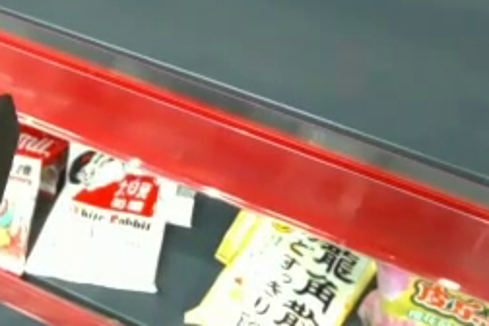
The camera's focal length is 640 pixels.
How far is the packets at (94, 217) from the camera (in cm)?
68.0
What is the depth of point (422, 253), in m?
0.251
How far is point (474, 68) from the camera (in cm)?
27.0
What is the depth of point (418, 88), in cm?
26.2
